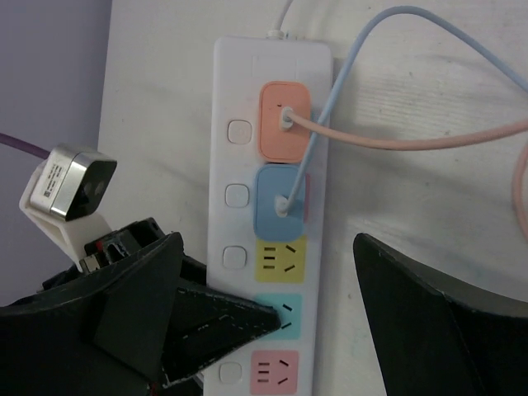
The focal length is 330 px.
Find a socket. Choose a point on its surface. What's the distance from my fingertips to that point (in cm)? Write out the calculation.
Where the fingertips would meet: at (267, 242), depth ≈ 14.9 cm
Socket: at (274, 367), depth ≈ 22.8 cm
Forward = object depth - fingertip depth = 22.8 - 14.9 = 7.9 cm
Right of the fingertips ≈ 0.4 cm
Down from the fingertips ≈ 9.8 cm
Straight-line distance = √(forward² + right² + down²) = √(7.9² + 0.4² + 9.8²) = 12.6 cm
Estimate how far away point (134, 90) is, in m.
0.43
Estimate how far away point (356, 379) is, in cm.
23.0
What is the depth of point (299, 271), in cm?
22.0
